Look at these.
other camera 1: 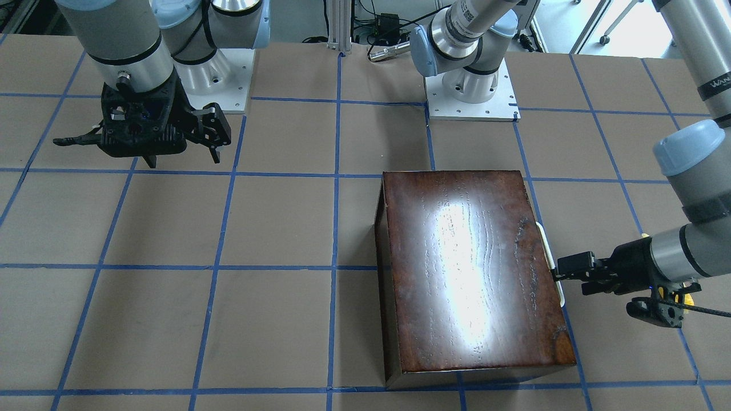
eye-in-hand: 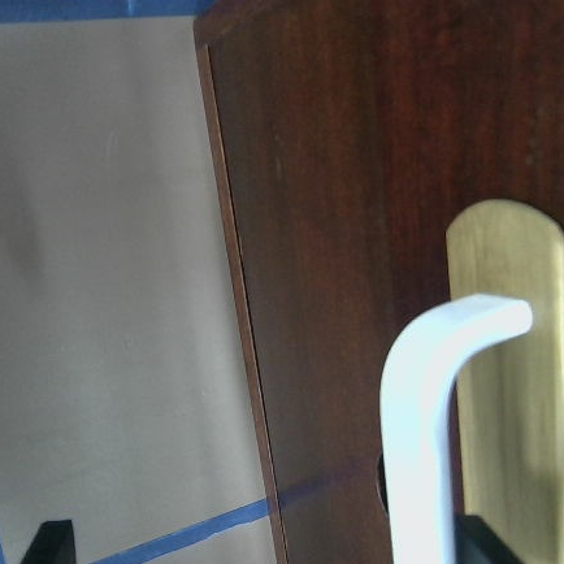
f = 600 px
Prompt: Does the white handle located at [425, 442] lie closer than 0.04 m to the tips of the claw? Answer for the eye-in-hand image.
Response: No

